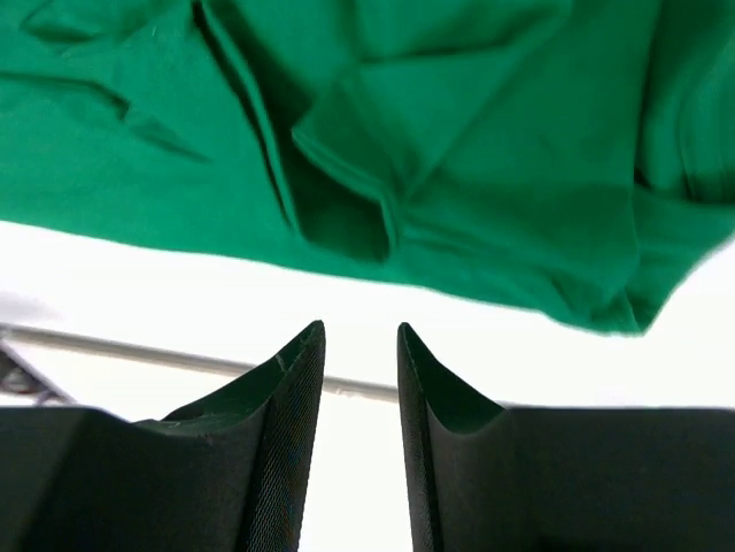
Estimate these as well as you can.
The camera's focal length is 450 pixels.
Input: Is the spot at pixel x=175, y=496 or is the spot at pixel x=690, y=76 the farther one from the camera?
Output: Between the spot at pixel x=175, y=496 and the spot at pixel x=690, y=76, the object deeper in the scene is the spot at pixel x=690, y=76.
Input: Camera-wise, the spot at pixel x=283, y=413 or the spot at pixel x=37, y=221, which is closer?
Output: Between the spot at pixel x=283, y=413 and the spot at pixel x=37, y=221, the one more in the foreground is the spot at pixel x=283, y=413.
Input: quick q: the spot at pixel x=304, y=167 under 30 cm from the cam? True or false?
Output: true
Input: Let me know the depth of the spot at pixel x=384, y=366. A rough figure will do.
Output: Seen from the camera, the spot at pixel x=384, y=366 lies at a depth of 28 cm.
